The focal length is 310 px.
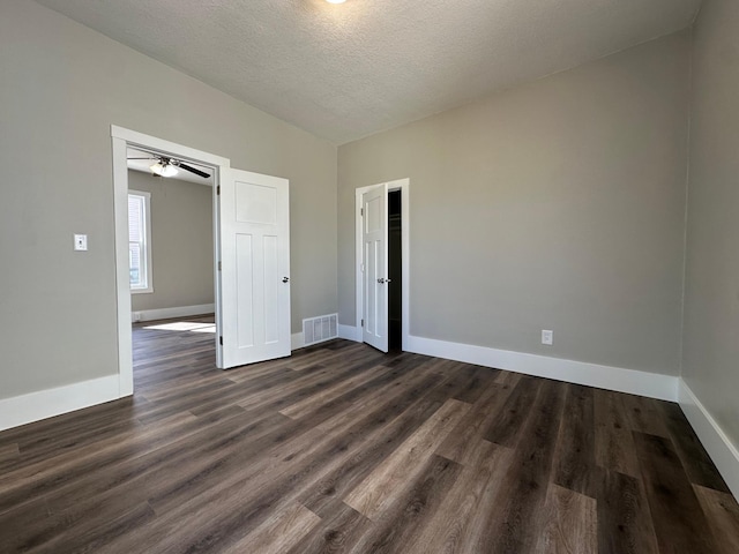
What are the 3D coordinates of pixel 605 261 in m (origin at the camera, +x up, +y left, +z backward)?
(0.13, -1.96, -2.55)

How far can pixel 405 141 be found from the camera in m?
3.68

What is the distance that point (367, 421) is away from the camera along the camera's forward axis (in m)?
2.07

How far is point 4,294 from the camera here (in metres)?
1.98

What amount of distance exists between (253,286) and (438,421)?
2.26m

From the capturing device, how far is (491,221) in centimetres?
311

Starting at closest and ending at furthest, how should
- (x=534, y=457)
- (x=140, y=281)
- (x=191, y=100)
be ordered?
(x=534, y=457), (x=191, y=100), (x=140, y=281)

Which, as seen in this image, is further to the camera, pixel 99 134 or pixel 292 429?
pixel 99 134

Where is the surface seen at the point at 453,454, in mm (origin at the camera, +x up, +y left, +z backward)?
(-995, -470, -1725)

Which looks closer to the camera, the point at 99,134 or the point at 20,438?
the point at 20,438

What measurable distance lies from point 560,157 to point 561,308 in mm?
1344

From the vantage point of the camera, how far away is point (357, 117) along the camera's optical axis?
11.6 ft

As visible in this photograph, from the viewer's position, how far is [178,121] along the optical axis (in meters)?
2.76

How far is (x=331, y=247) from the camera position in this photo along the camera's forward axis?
439 centimetres

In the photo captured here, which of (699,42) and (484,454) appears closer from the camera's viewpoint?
(484,454)

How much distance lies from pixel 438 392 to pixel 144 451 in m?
2.01

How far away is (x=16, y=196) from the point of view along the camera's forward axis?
2.01m

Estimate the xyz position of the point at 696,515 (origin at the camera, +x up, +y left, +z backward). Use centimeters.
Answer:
(-100, -137, -129)

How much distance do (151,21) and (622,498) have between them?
3950mm

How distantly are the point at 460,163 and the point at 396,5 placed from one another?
5.25ft

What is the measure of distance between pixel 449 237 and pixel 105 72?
3.27 m

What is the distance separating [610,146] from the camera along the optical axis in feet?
8.21

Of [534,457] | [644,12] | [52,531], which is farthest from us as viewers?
[644,12]
